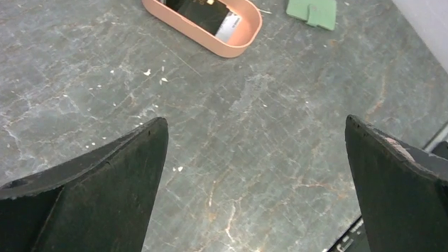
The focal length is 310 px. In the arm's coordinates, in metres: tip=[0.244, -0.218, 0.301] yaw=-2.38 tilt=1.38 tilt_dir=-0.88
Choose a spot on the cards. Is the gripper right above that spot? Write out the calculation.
Cards: pixel (197, 9)
Going straight down, the gripper lands at: (173, 198)
Gap right in the picture ≈ 0.000 m
Gap up in the picture ≈ 0.291 m
Picture right, in the arm's axes = (cos(yaw), sin(yaw)) = (cos(-2.38), sin(-2.38)) = (-0.724, -0.690)
Picture up, in the arm's axes = (-sin(yaw), cos(yaw)) = (0.690, -0.724)
Move = gap right × picture right + gap up × picture up = 0.000 × (-0.724, -0.690) + 0.291 × (0.690, -0.724) = (0.201, -0.211) m
Goal = tip + move = (0.244, -0.218) + (0.201, -0.211) = (0.445, -0.429) m
Distance to move = √(0.201² + (-0.211)²) = 0.291 m
Lined up (within 0.02 m)? 0.291 ≥ 0.02, so no
